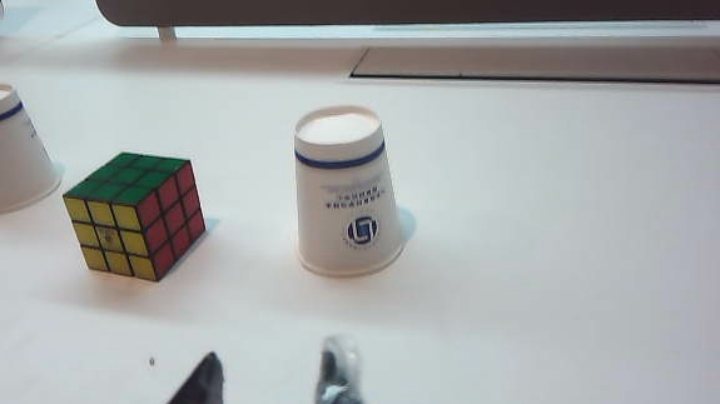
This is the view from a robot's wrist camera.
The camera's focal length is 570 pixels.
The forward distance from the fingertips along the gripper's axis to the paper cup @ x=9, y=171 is 0.302 m.
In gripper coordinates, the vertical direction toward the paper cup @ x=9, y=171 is down.
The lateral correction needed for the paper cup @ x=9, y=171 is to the left.
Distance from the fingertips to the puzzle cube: 0.264 m.
